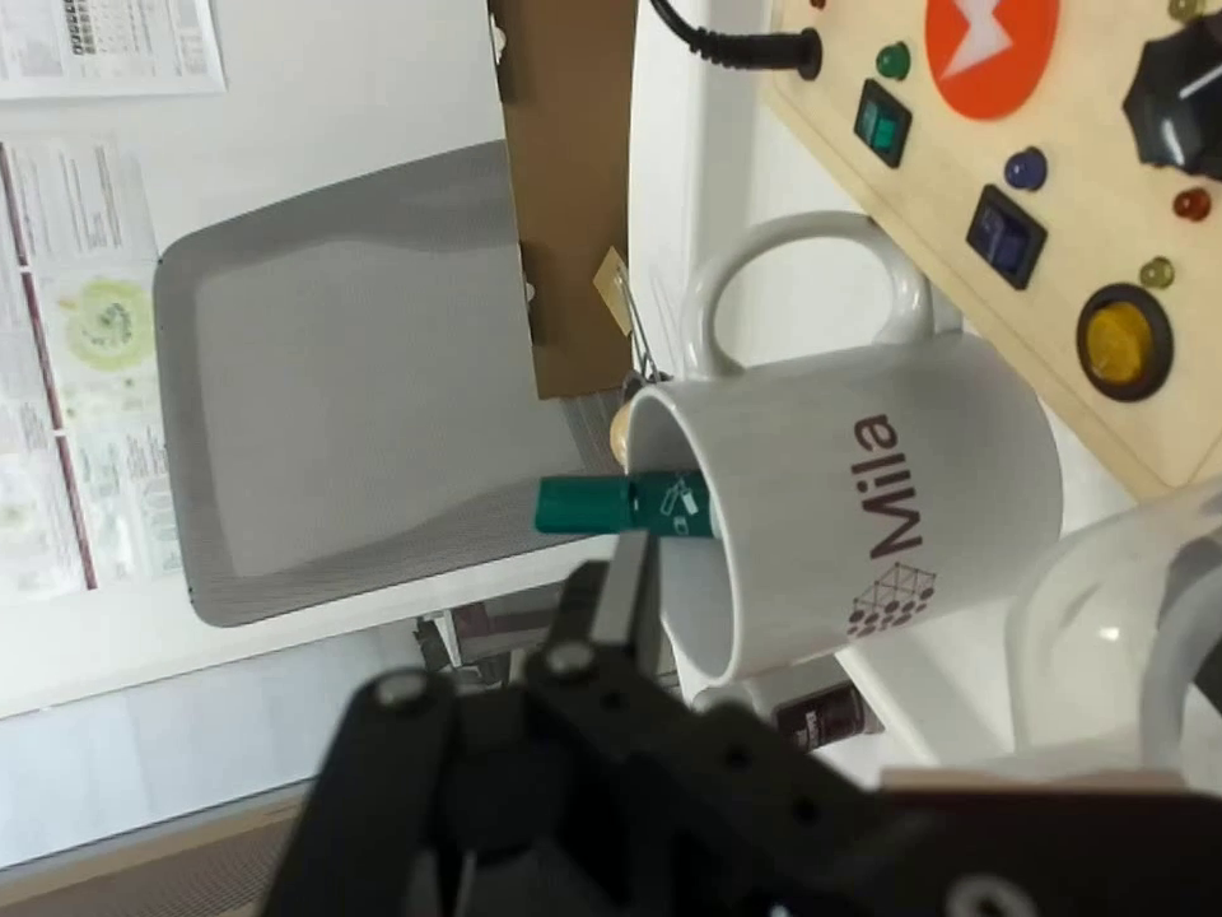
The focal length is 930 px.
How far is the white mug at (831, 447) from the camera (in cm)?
25.2
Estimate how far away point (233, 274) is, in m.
1.027
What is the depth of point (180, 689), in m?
3.057
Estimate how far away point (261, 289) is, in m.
1.024
